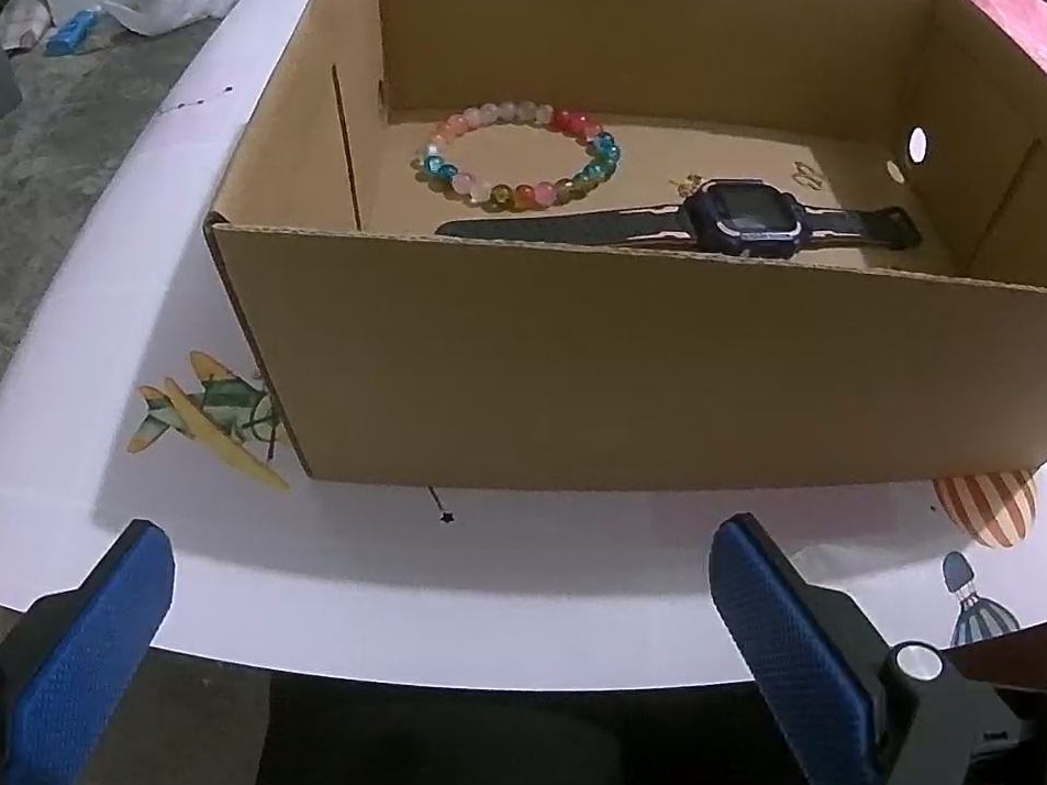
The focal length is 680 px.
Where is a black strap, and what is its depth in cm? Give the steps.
Location: (643, 223)
Edges: (464, 219), (690, 228)
Apparent size = √((690 − 464)² + (228 − 219)²) = 226 px
True size ≈ 9.6 cm
Distance = focal length × true size ÷ apparent size = 680 × 9.6 ÷ 226 = 28.9 cm
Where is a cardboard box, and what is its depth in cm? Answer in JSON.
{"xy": [416, 357], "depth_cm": 15.3}
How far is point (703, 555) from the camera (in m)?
0.193
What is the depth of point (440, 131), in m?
0.313
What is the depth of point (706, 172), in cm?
30.0
